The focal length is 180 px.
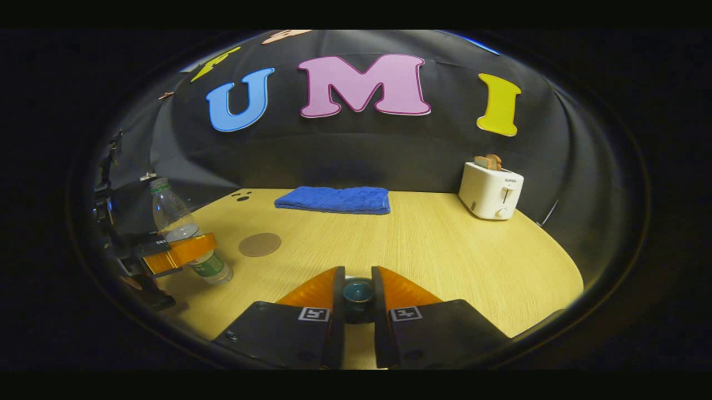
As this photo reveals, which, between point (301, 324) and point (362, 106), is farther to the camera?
point (362, 106)

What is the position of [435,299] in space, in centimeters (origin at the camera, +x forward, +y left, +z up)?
(8.4, -4.6, -6.3)

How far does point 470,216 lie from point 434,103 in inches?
15.97

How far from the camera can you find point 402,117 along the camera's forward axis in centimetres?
47.4

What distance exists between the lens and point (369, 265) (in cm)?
29.6

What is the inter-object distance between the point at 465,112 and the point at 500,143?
0.189 m

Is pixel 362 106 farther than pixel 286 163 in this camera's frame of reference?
No

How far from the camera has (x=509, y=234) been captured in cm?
33.2

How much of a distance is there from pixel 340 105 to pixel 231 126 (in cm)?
45.4

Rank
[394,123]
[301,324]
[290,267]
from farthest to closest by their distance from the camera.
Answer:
1. [394,123]
2. [290,267]
3. [301,324]

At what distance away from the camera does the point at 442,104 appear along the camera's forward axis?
0.421m

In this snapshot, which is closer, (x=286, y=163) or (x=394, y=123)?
(x=394, y=123)

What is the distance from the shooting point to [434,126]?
1.563ft

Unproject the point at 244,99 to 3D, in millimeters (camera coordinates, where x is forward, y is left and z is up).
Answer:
(447, 416, 441)

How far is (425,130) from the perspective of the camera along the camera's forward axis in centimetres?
49.1

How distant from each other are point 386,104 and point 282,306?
0.565 m

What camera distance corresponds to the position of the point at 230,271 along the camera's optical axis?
0.804 ft

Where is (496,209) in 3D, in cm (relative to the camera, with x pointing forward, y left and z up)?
(38.4, -38.6, -1.5)

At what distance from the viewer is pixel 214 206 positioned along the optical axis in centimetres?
57.6

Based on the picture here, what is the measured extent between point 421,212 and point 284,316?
1.595 feet

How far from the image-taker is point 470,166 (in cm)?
49.1

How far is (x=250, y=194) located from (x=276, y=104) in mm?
451

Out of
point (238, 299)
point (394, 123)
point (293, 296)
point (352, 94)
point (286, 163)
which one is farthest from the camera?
point (286, 163)
